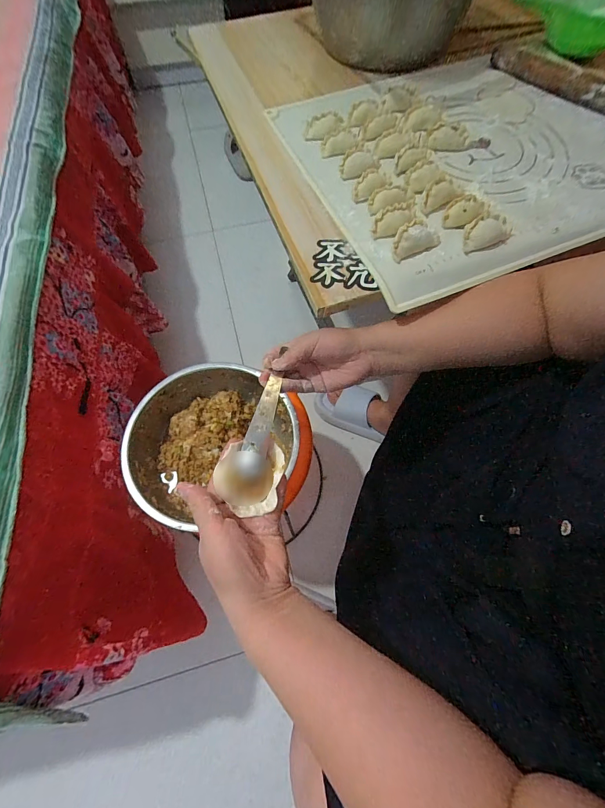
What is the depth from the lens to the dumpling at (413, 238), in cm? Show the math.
Edges: (392, 253), (438, 234)
True span across the line of sight: about 5.5 cm
Apparent span = sqrt((438 - 392)^2 + (253 - 234)^2) = 50 px
Focal length: about 340 px
Depth = focal length * true span / apparent span = 340 * 5.5 / 50 = 37.4 cm
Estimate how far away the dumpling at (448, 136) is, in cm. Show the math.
Edges: (428, 138), (469, 138)
True span across the line of sight: about 5.5 cm
Apparent span = 469 - 428 = 41 px
Depth = focal length * true span / apparent span = 340 * 5.5 / 41 = 45.6 cm
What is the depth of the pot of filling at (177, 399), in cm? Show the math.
Edges: (120, 449), (303, 448)
True span across the line of sight: about 26.4 cm
Apparent span = sqrt((303 - 120)^2 + (449 - 448)^2) = 183 px
Depth = focal length * true span / apparent span = 340 * 26.4 / 183 = 49.0 cm
